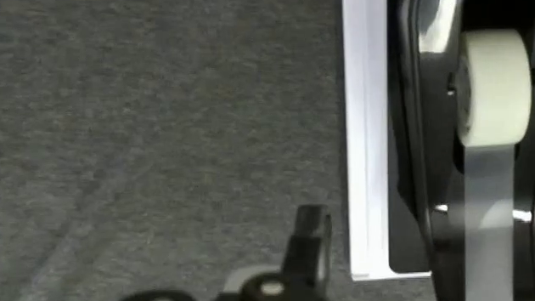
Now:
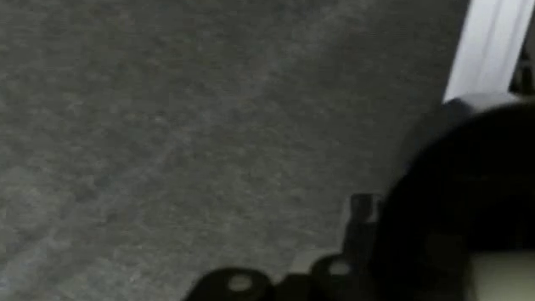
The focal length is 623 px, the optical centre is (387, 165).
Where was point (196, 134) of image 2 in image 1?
[160, 112]
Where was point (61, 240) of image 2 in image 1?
[84, 227]
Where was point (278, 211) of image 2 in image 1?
[243, 151]
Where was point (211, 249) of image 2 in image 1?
[202, 198]
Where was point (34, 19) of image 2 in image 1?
[4, 62]
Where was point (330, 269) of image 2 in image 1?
on the gripper
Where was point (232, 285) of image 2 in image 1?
on the gripper
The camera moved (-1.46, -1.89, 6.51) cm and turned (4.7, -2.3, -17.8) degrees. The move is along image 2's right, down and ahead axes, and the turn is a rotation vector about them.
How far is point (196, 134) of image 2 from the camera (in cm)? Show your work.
Match in image 1: (160, 112)
Lens distortion: small
Without the rotation = (160, 112) rotated by (-4.7, 2.3, 17.8) degrees = (208, 101)
Parallax in y = 101 - 134 = -33 px
Pixels from centre = 101 - 165 = -64 px
Depth = (focal length · move down - pixels from centre · move ahead) / parallax = (623 · (-1.89) - (-64) · 6.51) / (-33) = (-1177.47 - (-416.64)) / (-33) = -760.83 / (-33) = 23.1 cm
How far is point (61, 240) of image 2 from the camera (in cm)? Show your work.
Match in image 1: (84, 227)
Lens distortion: small
Without the rotation = (84, 227) rotated by (-4.7, 2.3, 17.8) degrees = (100, 186)
Parallax in y = 186 - 240 = -54 px
Pixels from centre = 186 - 165 = 21 px
Depth = (focal length · move down - pixels from centre · move ahead) / parallax = (623 · (-1.89) - 21 · 6.51) / (-54) = (-1177.47 - 136.71) / (-54) = -1314.18 / (-54) = 24.3 cm
